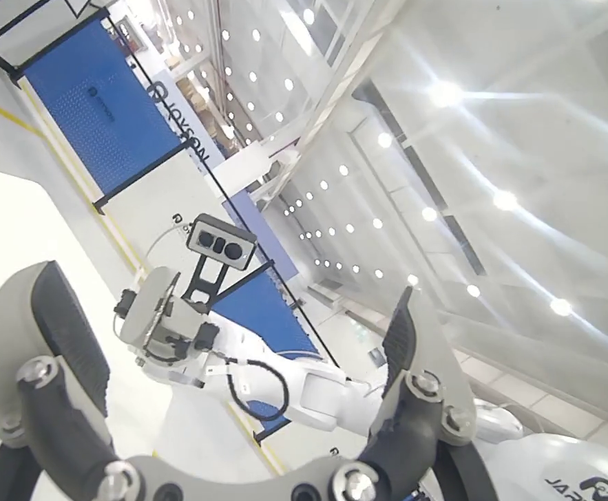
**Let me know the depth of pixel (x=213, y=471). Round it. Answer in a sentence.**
Judging by eye, pixel (x=213, y=471) is 2.2m from the camera.

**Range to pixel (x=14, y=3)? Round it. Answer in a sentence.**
In this image, the depth of pixel (x=14, y=3) is roughly 2.1m.

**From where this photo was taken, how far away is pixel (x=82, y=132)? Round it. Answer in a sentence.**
Relative to the camera, pixel (x=82, y=132) sits at a depth of 2.9m.

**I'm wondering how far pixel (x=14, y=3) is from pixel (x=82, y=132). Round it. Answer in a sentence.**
Measured in 3D, the distance from pixel (x=82, y=132) to pixel (x=14, y=3) is 1.1m.

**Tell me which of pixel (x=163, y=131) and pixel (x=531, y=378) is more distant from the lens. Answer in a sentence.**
Measured from the camera, the farther of pixel (x=163, y=131) and pixel (x=531, y=378) is pixel (x=531, y=378).

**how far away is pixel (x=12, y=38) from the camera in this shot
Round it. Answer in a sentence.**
The depth of pixel (x=12, y=38) is 2.4m.

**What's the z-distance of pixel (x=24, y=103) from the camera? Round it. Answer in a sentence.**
The distance between the lens and pixel (x=24, y=103) is 2.7m.

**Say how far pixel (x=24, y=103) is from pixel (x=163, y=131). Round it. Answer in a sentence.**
As the crow flies, pixel (x=24, y=103) to pixel (x=163, y=131) is 1.3m.

